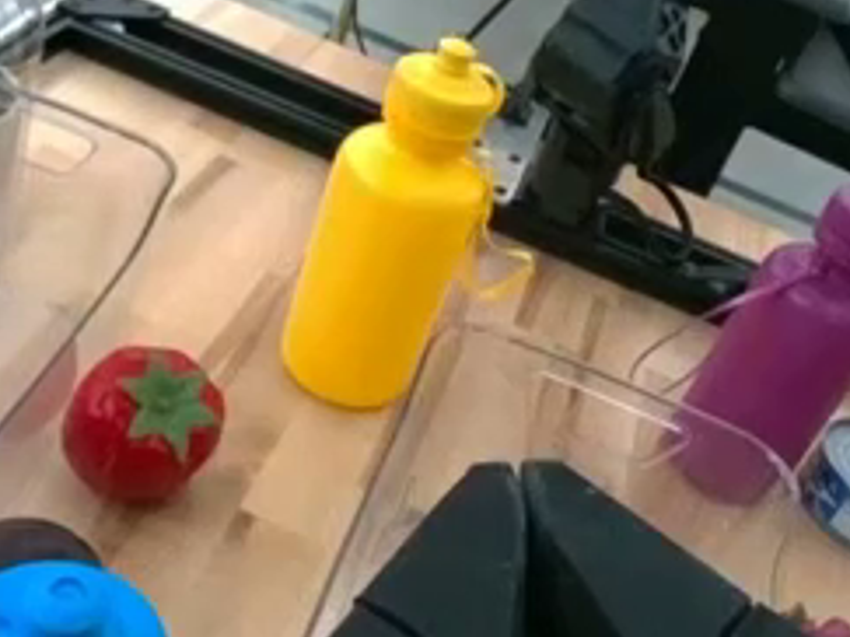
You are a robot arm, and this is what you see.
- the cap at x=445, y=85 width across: 4.7 centimetres
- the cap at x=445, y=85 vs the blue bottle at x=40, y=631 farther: the cap
